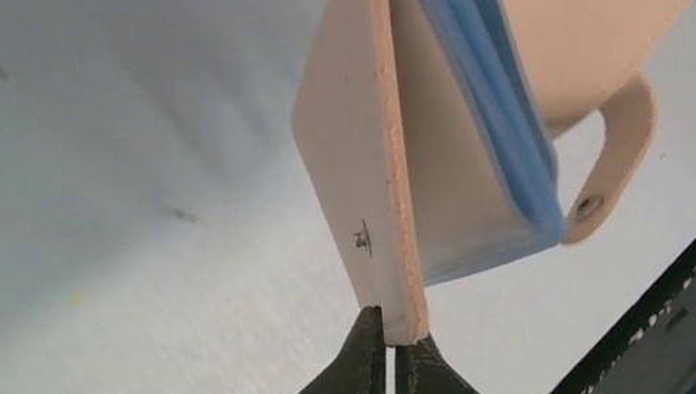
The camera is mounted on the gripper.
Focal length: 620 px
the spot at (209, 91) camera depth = 0.22 m.
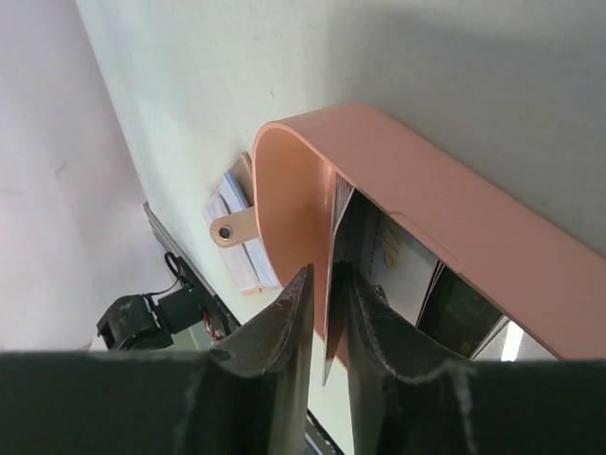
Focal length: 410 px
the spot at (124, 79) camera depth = 0.56 m.
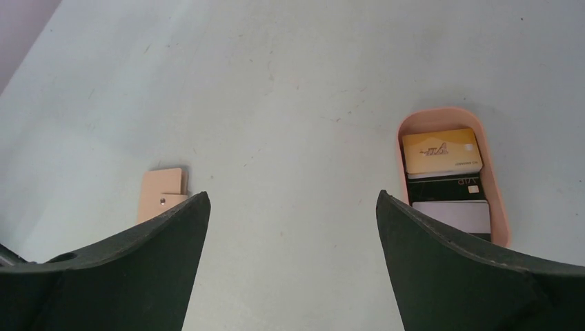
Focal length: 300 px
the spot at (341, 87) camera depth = 0.46 m.
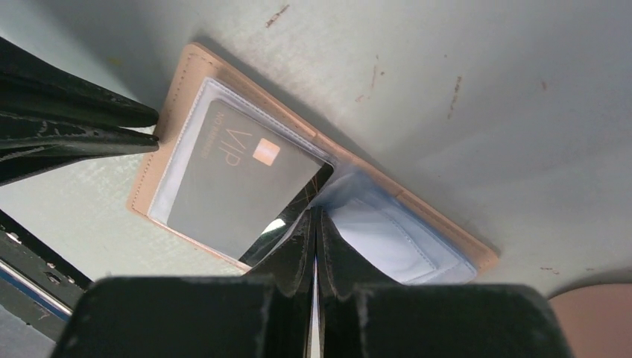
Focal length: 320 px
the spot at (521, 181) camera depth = 0.12 m.
